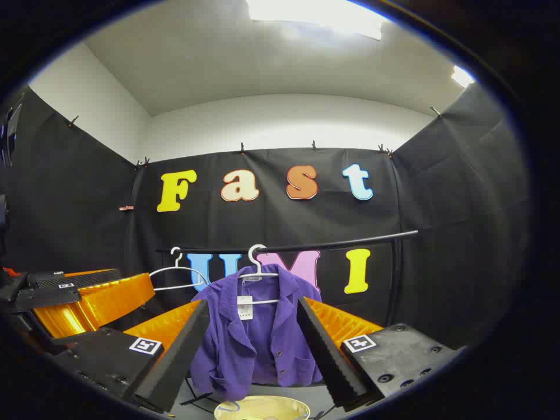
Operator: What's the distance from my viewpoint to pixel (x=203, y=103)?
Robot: 1957 mm
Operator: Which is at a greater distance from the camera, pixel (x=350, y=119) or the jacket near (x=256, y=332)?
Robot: Pixel (x=350, y=119)
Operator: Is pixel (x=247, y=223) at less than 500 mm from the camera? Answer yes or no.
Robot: No
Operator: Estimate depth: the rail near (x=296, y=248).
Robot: 454 mm
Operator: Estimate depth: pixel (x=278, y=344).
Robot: 408 mm
